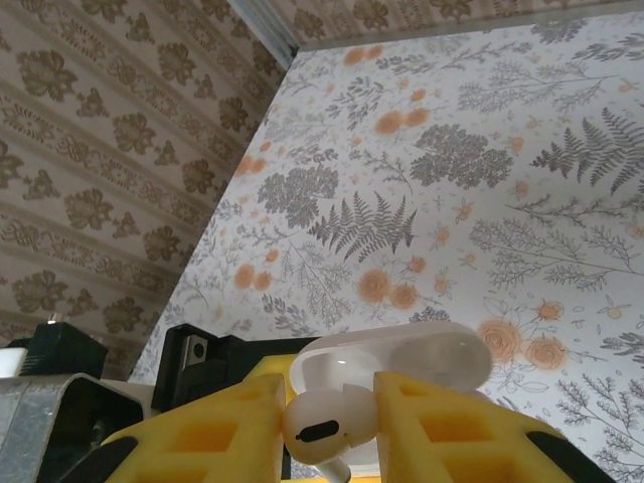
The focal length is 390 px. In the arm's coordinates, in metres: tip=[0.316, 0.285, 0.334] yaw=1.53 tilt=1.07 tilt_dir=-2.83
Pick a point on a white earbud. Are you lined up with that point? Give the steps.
White earbud: pixel (325, 423)
Spot straight below the gripper: (329, 390)
Offset right in the image ≈ 0.003 m
Offset up in the image ≈ -0.008 m
Image right, in the arm's axes = (cos(yaw), sin(yaw)) = (cos(1.53), sin(1.53)) = (0.041, 0.999)
Image up, in the arm's axes = (-sin(yaw), cos(yaw)) = (-0.999, 0.041)
Move = offset right · image right + offset up · image up = 0.003 · (0.041, 0.999) + (-0.008) · (-0.999, 0.041) = (0.008, 0.003) m
Goal = tip + move = (0.316, 0.285) + (0.008, 0.003) = (0.324, 0.288) m
Length of the move = √(0.008² + 0.003²) = 0.009 m
Lined up (within 0.02 m)? 0.009 < 0.02, so yes
